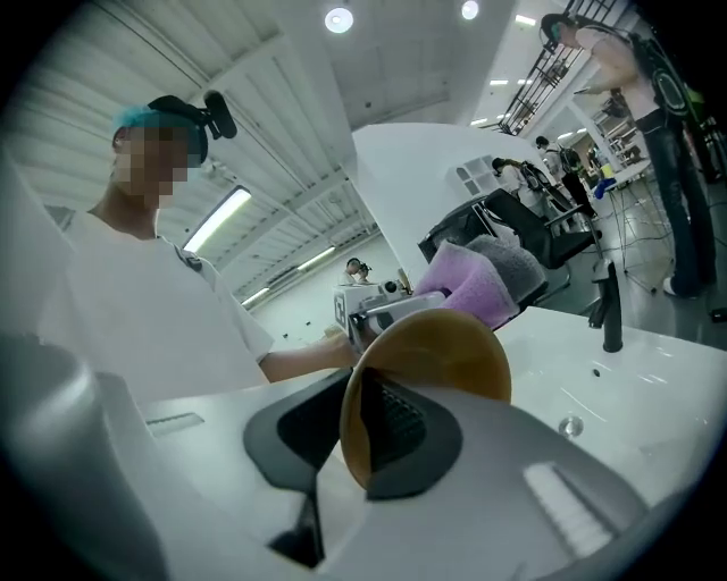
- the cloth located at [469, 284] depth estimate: 0.12 metres
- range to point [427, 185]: 2.44 metres
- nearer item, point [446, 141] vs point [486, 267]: point [486, 267]
